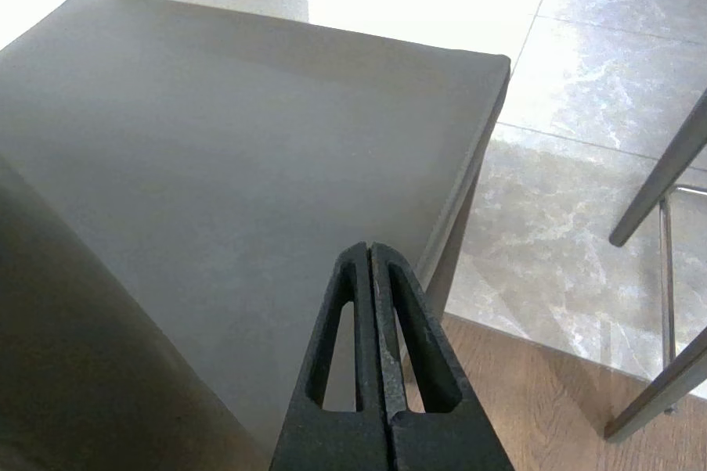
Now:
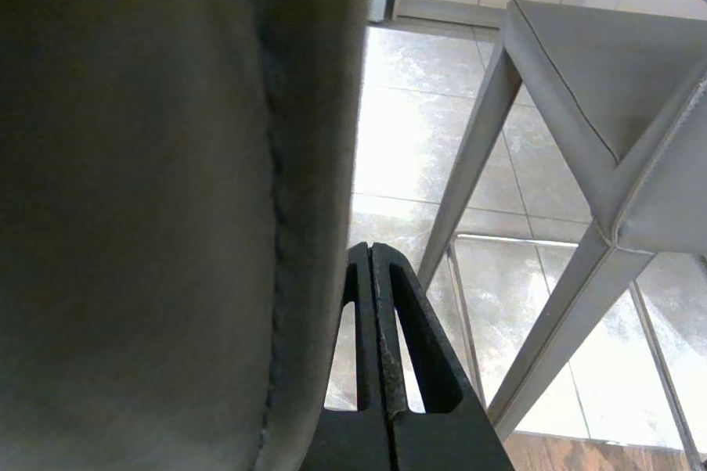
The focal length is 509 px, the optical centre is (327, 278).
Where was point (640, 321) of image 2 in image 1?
out of view
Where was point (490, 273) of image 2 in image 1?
[703, 239]
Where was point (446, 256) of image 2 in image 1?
[658, 210]
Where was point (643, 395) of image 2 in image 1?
out of view
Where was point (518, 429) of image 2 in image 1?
[702, 397]
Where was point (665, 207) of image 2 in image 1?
out of view
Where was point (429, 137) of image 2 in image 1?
[657, 87]
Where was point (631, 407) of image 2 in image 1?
out of view
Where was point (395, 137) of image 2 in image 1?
[617, 84]
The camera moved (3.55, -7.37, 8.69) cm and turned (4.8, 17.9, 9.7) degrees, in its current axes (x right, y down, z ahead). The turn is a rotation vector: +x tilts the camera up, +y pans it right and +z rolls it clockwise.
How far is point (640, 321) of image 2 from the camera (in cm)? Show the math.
Match in image 1: out of view, so can't triangulate
Depth ≈ 105.6 cm
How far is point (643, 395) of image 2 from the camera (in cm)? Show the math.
Match in image 1: out of view, so can't triangulate
Depth ≈ 93.5 cm
